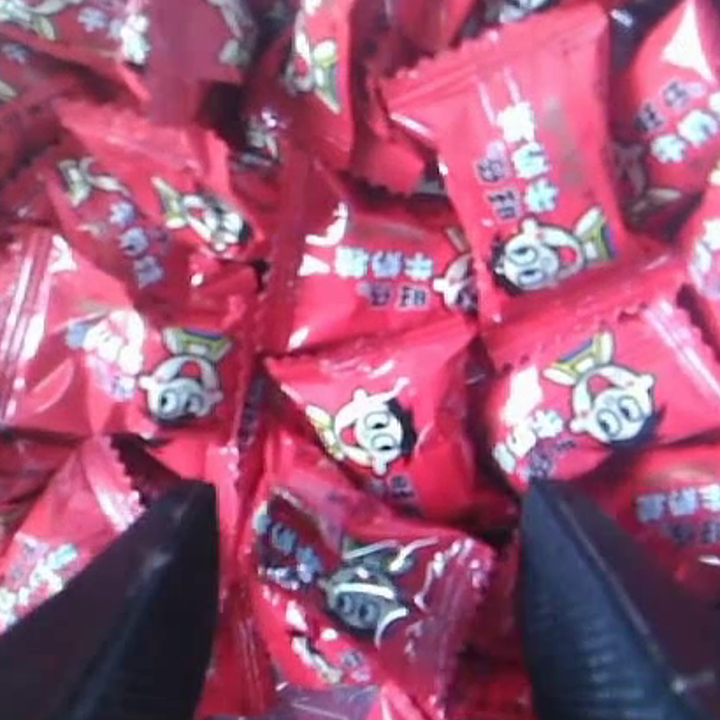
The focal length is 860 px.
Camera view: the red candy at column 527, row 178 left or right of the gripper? Right
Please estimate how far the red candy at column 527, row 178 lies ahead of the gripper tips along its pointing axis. 0.009 meters
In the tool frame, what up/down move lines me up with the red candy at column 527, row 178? Up by 0.049 meters
